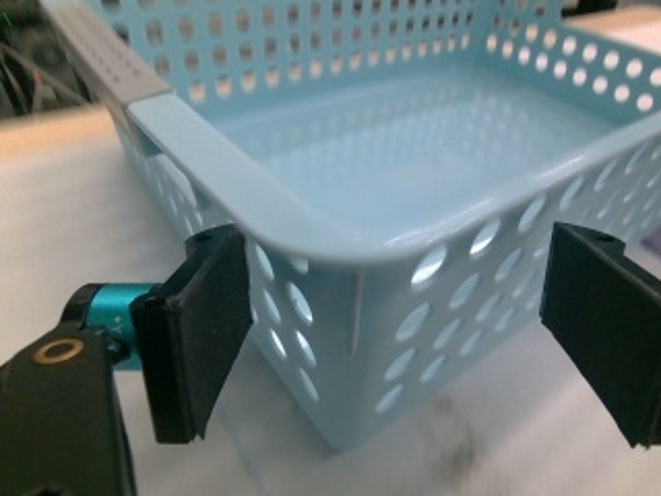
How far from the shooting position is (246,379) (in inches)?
5.81

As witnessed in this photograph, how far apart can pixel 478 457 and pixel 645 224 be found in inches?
5.33

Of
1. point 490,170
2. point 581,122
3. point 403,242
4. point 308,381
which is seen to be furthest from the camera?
point 581,122

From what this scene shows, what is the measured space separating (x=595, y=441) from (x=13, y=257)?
225 millimetres

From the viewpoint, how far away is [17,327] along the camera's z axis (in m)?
0.163

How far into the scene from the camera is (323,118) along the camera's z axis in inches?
11.48

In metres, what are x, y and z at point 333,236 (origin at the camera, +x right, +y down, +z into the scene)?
(0.001, -0.002, 0.075)

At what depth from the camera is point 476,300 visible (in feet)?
0.346

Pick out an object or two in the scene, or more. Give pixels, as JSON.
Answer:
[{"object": "basket", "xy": [230, 170]}]

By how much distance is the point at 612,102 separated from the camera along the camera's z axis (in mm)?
302

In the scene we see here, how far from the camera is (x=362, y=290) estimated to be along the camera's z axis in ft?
0.246

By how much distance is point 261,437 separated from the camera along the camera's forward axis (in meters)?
0.133

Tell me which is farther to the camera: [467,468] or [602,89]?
[602,89]

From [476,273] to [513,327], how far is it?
7.6 cm

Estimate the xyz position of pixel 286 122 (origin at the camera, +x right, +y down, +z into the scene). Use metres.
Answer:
(-0.028, -0.079, 0.285)

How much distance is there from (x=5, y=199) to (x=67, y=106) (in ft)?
4.301

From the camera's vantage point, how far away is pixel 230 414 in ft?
0.450

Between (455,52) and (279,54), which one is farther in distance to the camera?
(455,52)
